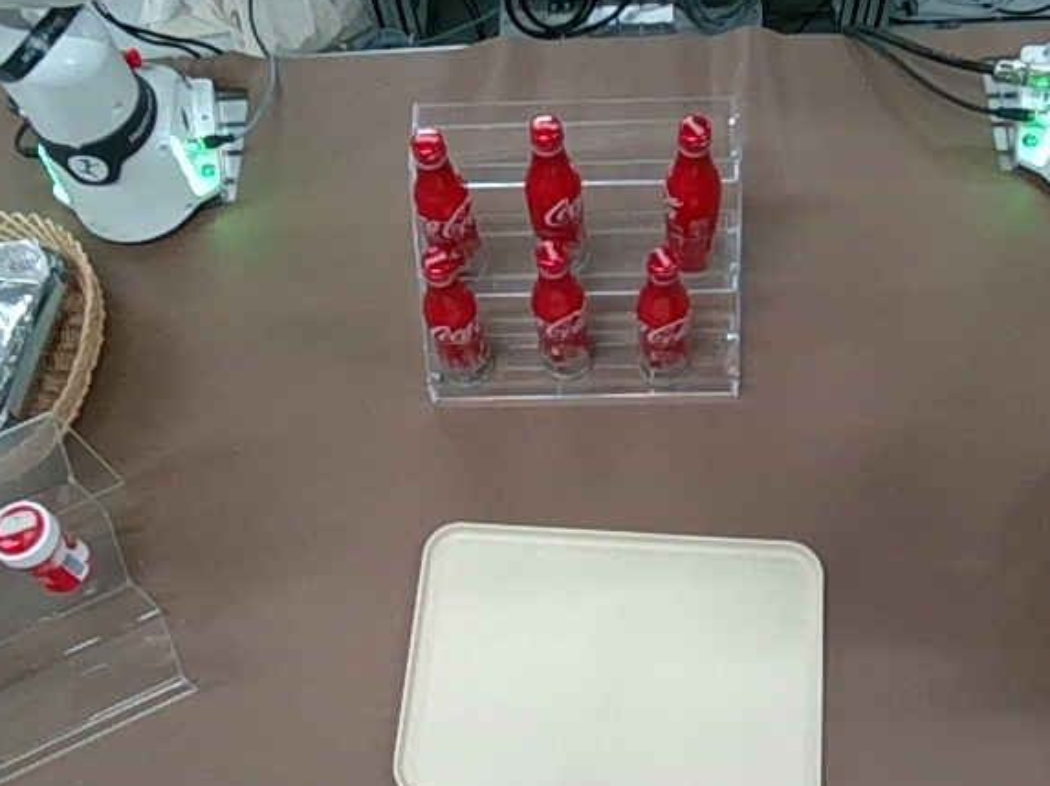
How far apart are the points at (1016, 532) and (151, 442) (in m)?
0.852
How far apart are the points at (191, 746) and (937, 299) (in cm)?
84.5
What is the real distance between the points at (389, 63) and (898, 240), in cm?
61.4
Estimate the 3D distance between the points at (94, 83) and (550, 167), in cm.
45.4
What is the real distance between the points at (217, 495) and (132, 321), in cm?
23.2
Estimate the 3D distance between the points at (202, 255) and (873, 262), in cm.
71.2
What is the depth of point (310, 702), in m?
1.093
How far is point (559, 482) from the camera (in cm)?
116.5
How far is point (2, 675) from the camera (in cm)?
110.5
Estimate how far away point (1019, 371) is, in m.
1.185
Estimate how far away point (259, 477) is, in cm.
118.1
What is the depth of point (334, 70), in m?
1.377
